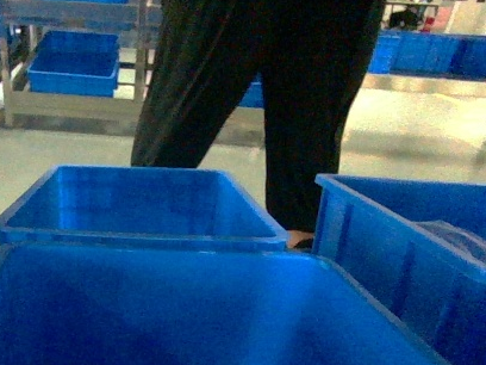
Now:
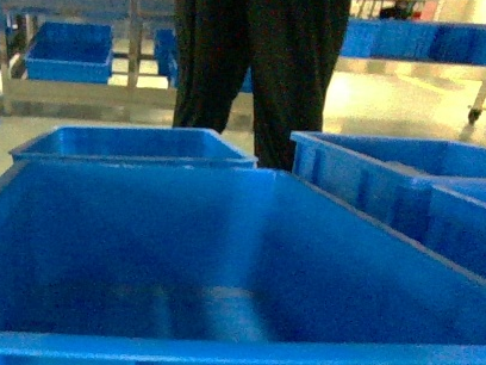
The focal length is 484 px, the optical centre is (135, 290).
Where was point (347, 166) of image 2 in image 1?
[388, 231]
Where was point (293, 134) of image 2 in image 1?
[318, 177]
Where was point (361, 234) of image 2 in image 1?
out of view
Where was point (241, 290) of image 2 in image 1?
out of view
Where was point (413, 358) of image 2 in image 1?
out of view
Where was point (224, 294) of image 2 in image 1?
out of view
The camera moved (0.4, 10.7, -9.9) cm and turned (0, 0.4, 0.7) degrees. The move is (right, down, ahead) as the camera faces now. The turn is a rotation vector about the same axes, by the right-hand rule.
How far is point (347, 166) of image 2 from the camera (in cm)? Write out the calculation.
In image 1: (388, 231)
Lens distortion: small
Without the rotation = (388, 231) rotated by (0, -0.4, -0.7) degrees = (383, 228)
Shift in y = 228 - 166 = 62 px
Pixels from centre = 228 - 290 = -62 px
Depth = (focal length * move down - pixels from centre * move ahead) / shift = (484 * 10.7 - (-62) * (-9.9)) / 62 = (5178.8 - 613.8) / 62 = 4565 / 62 = 73.6 cm
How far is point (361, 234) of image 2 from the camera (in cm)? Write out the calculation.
In image 1: out of view, so can't triangulate
Estimated depth: about 37.4 cm
